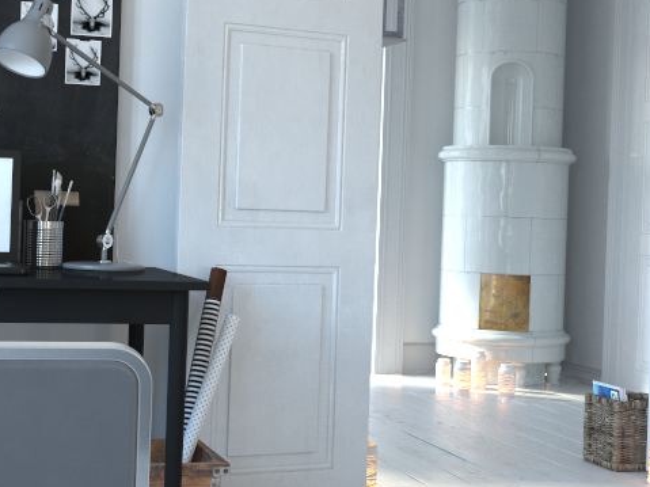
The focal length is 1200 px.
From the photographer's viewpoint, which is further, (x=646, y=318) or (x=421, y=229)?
(x=421, y=229)

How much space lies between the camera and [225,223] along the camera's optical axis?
3.56 metres

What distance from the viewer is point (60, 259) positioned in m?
3.25

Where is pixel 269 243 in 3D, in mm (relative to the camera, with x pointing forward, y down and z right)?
(3627, 0, -169)

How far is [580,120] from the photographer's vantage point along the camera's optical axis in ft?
24.2

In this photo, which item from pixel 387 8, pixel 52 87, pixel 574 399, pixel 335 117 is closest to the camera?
pixel 52 87

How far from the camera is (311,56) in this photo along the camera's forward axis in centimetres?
367

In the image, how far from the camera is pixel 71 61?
3.47 meters

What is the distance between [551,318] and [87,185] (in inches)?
156

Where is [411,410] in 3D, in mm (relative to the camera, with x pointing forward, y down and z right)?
(5872, 800, 411)

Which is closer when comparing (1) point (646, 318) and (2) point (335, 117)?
(2) point (335, 117)

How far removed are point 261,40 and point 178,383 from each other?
3.86 ft

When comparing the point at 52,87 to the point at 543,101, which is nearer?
the point at 52,87

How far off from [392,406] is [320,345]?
2309mm

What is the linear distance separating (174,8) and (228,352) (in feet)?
3.55

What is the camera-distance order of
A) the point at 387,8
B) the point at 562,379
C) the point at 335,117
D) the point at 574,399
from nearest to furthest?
the point at 335,117, the point at 387,8, the point at 574,399, the point at 562,379

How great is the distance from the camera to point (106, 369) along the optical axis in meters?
1.19

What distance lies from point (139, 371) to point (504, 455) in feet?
12.6

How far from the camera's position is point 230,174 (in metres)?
3.56

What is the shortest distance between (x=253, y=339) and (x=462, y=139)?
363 centimetres

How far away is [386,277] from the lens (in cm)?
714

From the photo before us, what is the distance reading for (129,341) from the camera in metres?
3.42

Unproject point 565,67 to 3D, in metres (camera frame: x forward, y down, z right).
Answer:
(7.55, -1.09, 1.47)
